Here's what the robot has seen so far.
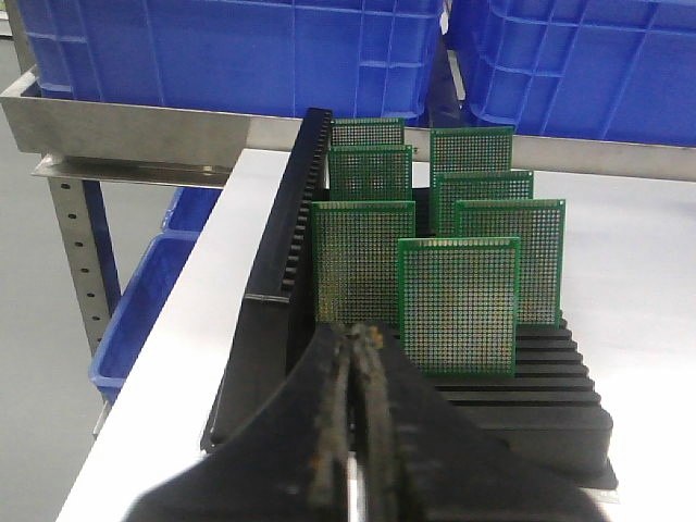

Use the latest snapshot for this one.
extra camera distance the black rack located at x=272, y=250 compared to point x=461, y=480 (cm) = 20
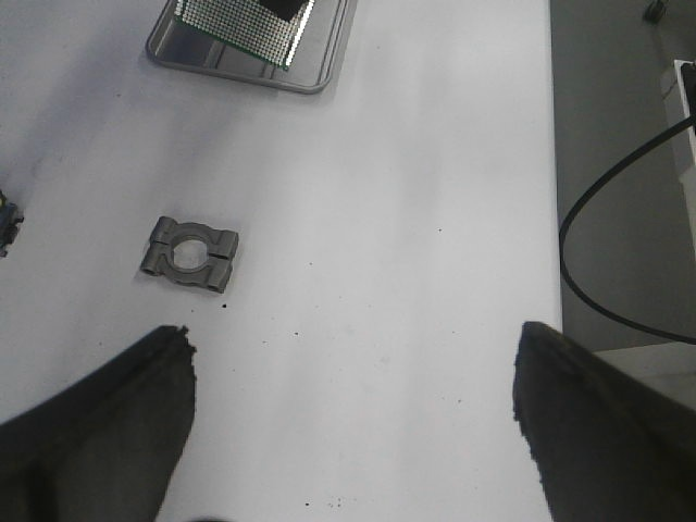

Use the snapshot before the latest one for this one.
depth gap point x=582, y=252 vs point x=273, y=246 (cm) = 19
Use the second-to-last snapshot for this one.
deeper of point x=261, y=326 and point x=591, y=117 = point x=591, y=117
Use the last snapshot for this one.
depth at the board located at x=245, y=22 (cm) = 36
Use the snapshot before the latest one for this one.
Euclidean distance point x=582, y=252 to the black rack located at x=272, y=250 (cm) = 30
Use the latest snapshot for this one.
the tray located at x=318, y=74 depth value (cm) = 43
